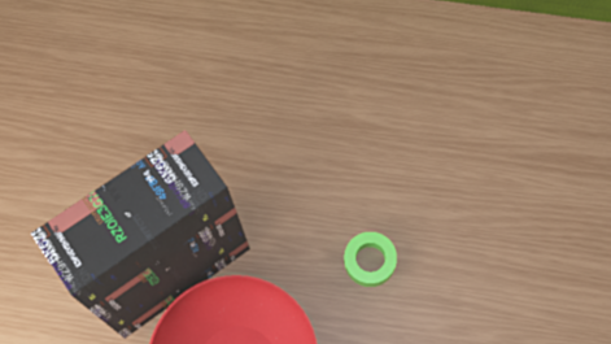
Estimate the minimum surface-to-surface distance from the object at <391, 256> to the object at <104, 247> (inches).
about 4.0 inches
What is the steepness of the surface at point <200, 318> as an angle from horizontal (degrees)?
about 34°
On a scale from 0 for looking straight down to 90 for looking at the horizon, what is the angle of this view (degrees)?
about 19°
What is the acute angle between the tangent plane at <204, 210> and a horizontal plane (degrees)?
about 89°
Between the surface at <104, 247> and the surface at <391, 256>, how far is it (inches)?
about 12.7 inches
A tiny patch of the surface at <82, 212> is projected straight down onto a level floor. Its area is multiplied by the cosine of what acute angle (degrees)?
about 0°
